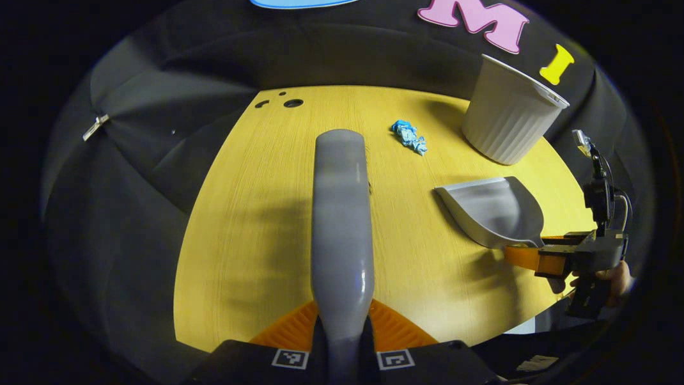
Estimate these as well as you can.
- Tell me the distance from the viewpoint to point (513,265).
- Depth: 22 cm.
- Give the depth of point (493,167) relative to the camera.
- It's 37 cm away.
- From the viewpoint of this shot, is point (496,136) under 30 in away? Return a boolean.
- true
